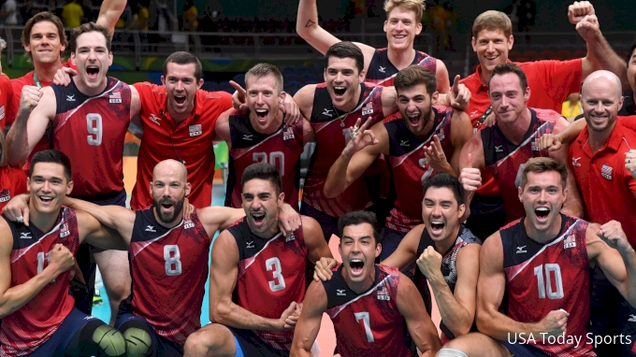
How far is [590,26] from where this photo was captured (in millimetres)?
6020

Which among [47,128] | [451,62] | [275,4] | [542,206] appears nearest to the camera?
[542,206]

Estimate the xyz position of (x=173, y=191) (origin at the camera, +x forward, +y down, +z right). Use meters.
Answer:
(5.72, 0.09, -1.02)

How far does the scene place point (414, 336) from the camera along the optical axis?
215 inches

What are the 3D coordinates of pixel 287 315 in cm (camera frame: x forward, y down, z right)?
(573, 97, -21)

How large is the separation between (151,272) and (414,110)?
2230 mm

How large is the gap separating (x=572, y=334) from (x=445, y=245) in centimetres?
101

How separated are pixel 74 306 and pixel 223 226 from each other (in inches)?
48.4

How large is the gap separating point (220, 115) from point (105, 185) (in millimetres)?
1045

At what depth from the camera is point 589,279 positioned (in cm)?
554

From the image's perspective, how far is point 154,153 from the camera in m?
6.46

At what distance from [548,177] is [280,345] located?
222 centimetres

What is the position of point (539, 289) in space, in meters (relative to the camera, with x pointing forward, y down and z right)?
(5.42, 0.74, 1.47)

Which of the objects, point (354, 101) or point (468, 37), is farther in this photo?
point (468, 37)

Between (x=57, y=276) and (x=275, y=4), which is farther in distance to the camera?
(x=275, y=4)

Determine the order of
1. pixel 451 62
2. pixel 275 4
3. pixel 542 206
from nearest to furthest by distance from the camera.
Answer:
pixel 542 206 < pixel 451 62 < pixel 275 4

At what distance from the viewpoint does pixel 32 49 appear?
675cm

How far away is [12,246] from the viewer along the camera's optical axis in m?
5.62

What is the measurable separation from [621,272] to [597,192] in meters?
0.61

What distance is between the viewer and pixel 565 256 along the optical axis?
17.6 feet

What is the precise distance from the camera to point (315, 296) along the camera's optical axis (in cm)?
551

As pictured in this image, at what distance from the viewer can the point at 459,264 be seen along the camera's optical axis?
5504 millimetres

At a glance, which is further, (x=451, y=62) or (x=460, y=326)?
(x=451, y=62)
